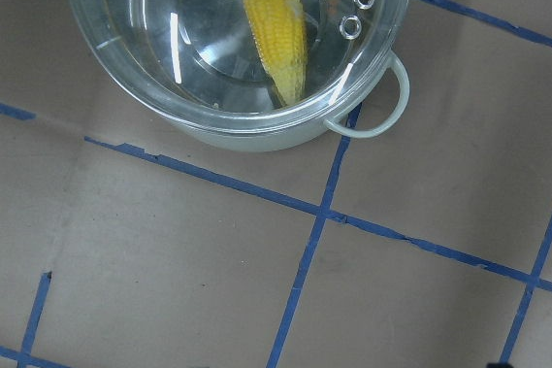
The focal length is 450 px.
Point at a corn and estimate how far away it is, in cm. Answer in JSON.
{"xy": [275, 13], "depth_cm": 36.1}
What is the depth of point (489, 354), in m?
0.481
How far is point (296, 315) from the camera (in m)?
0.468
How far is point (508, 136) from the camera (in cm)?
46.7
